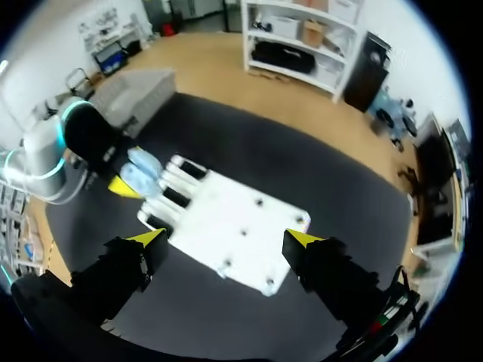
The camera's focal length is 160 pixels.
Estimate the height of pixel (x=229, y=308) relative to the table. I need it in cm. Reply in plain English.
Its height is 0.0 centimeters.
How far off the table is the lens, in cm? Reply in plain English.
The camera is at 28.2 centimeters.
